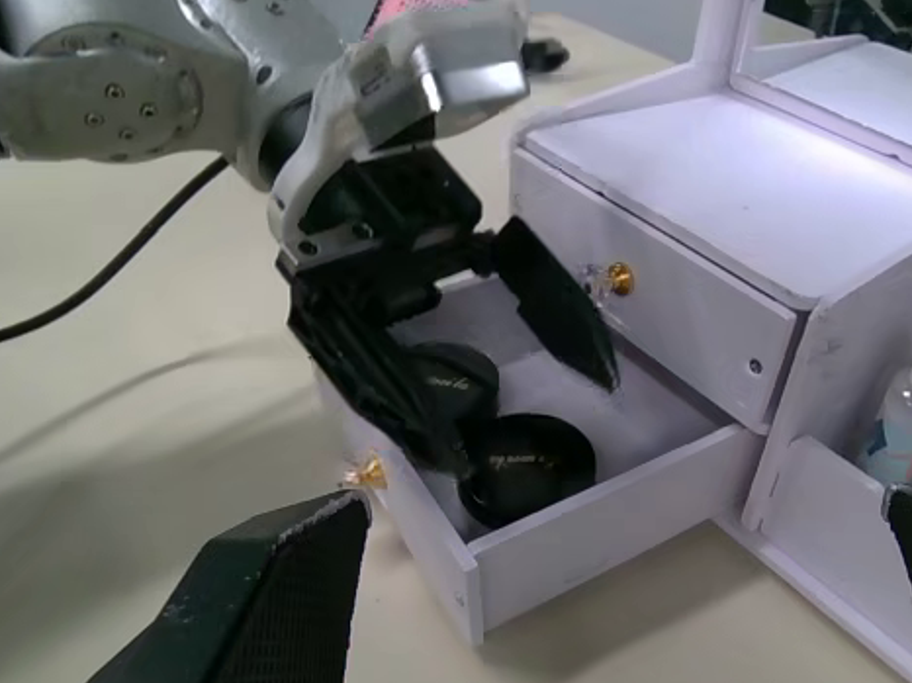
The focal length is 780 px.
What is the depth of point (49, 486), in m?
0.321
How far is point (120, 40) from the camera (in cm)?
23.7
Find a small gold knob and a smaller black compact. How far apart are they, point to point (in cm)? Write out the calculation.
Small gold knob: pixel (372, 474), depth ~ 29.3 cm
Smaller black compact: pixel (533, 460), depth ~ 29.6 cm
Difference in the image plane ~ 6.1 cm
Depth difference = 29.6 - 29.3 = 0.3 cm
Straight-line distance = sqrt(difference in the image plane**2 + depth difference**2) = sqrt(6.1**2 + 0.3**2) = 6.1 cm
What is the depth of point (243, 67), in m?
0.256
